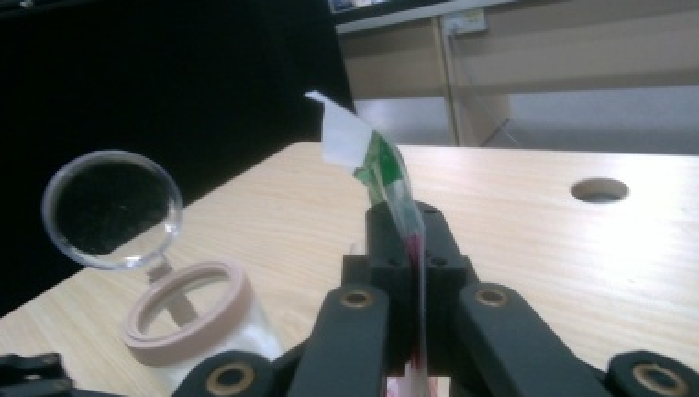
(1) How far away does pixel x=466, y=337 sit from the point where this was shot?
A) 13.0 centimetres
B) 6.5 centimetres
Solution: B
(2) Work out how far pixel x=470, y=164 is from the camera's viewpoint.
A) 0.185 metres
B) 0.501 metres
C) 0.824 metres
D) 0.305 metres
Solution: B
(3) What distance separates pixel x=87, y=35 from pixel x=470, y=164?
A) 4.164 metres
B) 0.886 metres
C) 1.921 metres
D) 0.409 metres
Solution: B
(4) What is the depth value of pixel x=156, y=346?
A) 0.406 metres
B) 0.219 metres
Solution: B
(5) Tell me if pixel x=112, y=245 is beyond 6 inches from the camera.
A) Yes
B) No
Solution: A
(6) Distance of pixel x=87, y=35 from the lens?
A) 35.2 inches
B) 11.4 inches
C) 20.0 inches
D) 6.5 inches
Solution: A
